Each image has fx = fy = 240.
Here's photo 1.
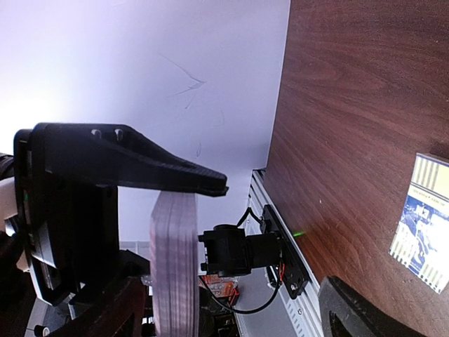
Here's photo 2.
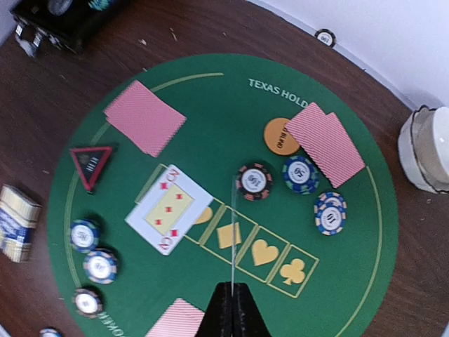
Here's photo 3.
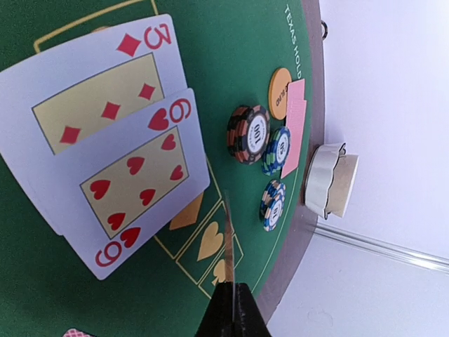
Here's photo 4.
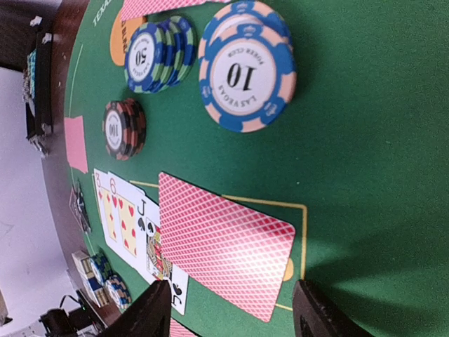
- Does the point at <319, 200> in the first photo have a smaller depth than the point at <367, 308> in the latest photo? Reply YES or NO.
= NO
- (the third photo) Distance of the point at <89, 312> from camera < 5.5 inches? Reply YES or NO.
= YES
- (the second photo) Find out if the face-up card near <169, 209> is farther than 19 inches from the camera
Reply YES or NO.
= NO
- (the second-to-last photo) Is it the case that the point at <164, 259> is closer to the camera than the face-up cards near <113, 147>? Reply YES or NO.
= NO
